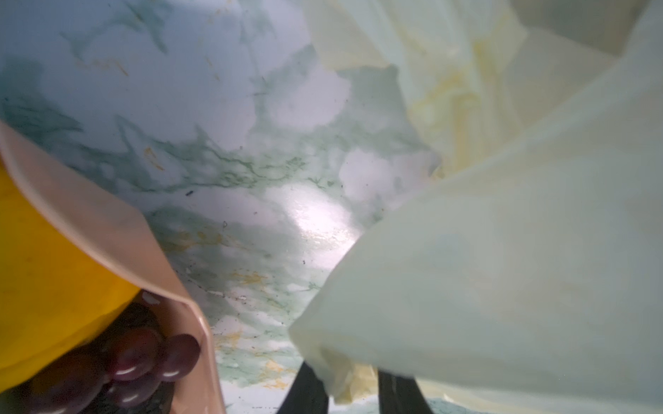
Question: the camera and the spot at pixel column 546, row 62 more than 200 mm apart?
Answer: no

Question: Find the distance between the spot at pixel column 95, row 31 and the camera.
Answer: 11.0 cm or so.

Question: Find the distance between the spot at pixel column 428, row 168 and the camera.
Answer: The depth is 11.5 cm.

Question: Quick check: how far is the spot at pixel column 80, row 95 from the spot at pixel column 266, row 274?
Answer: 12.3 cm

